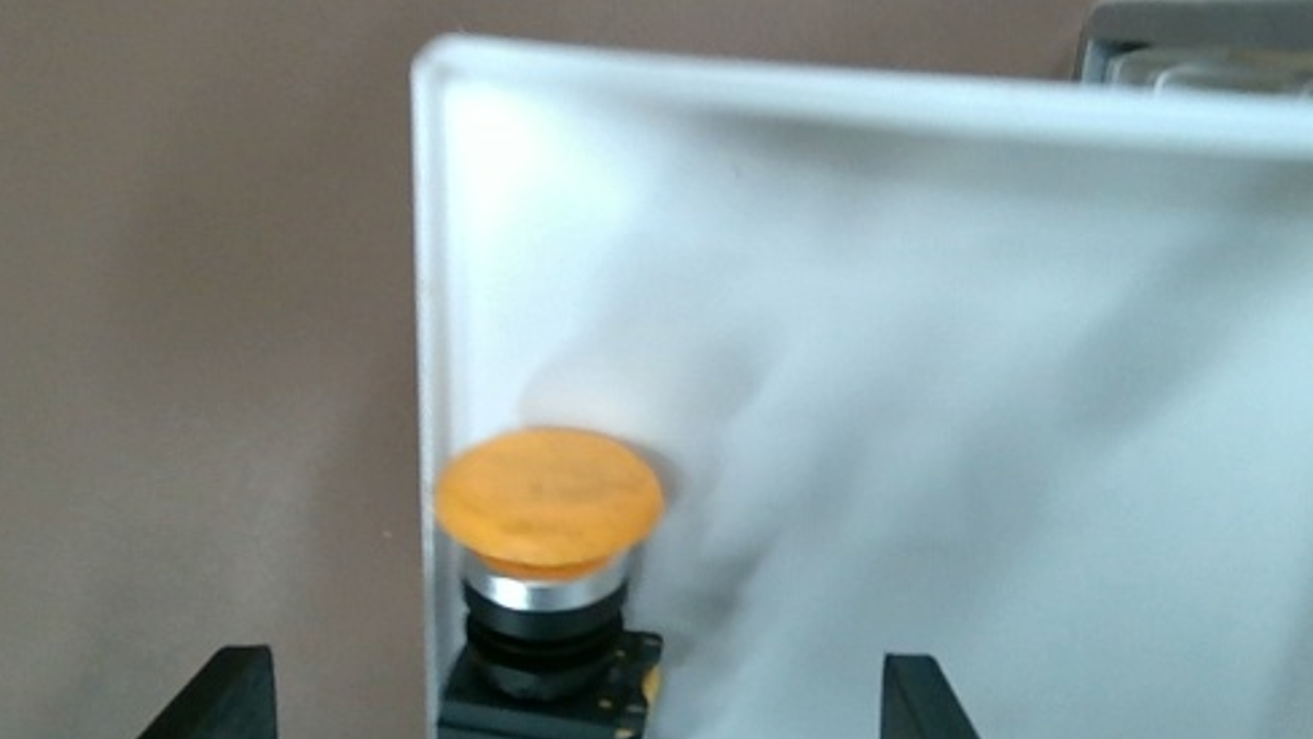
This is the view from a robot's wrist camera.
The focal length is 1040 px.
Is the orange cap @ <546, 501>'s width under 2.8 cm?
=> nope
